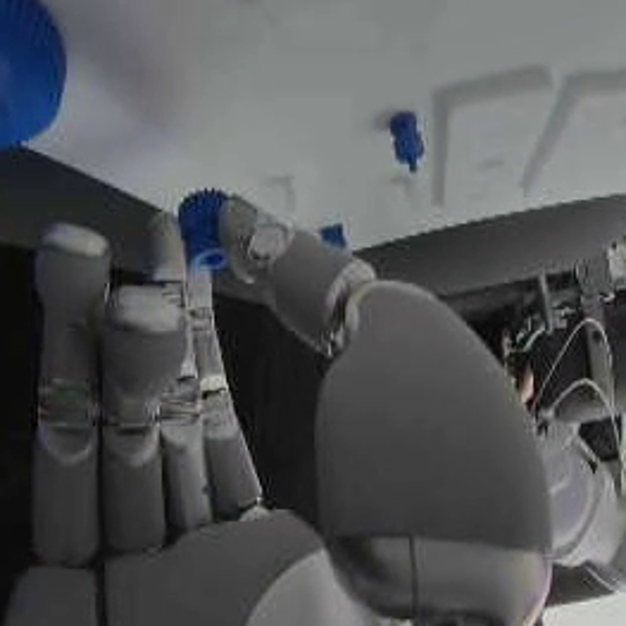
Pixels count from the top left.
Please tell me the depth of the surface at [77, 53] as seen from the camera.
~7.1 centimeters.
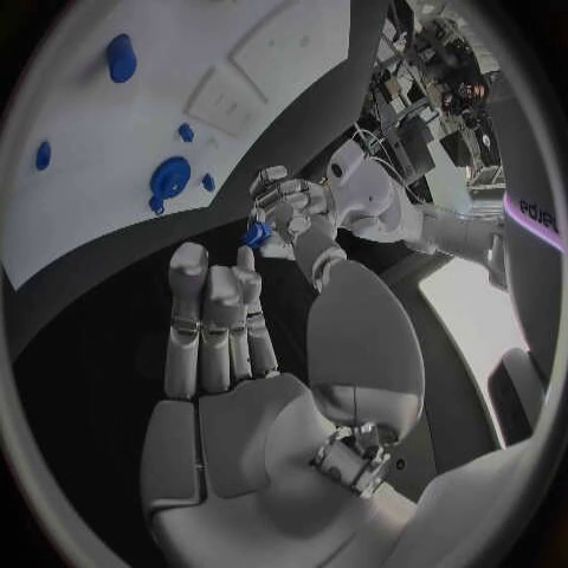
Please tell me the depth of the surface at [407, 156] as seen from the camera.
~92.6 centimeters.
